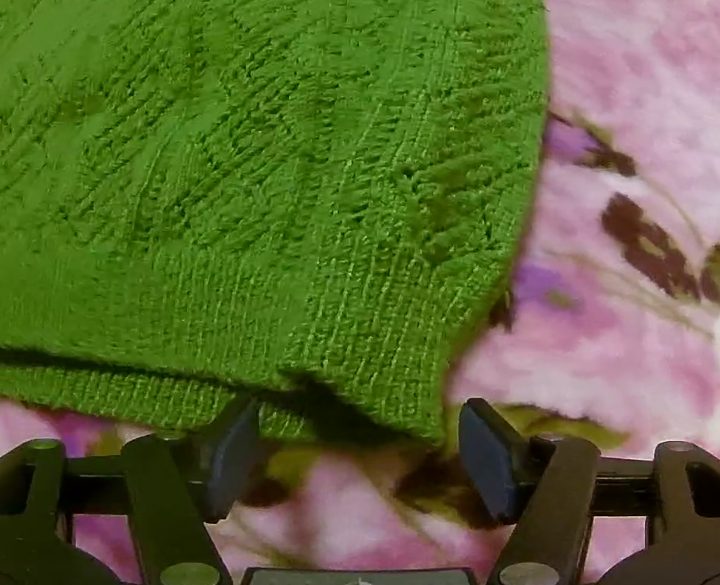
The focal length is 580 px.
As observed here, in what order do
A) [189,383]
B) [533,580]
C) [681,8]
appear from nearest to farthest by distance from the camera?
[533,580] < [189,383] < [681,8]

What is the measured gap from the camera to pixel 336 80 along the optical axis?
0.787 ft

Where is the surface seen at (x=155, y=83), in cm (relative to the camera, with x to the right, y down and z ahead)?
(-9.9, -10.0, 25.3)

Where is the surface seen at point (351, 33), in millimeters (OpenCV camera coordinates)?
(-4, -121, 252)

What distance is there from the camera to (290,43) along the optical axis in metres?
0.25

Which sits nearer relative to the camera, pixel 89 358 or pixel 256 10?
pixel 89 358

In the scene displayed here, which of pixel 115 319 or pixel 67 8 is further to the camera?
pixel 67 8

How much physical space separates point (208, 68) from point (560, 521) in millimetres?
249

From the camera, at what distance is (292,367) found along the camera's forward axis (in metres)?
0.17

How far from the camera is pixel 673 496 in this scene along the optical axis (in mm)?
70

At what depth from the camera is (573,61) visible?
241mm

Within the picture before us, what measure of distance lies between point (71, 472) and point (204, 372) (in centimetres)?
10.4

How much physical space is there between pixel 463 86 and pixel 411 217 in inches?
2.74

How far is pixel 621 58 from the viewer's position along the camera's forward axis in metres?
0.24

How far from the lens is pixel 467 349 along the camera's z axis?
19.0 cm

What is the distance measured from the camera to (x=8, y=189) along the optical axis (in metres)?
0.24

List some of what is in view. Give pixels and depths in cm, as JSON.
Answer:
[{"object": "pink flowered blanket", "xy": [708, 7], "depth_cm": 25.0}]

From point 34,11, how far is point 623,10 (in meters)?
0.36
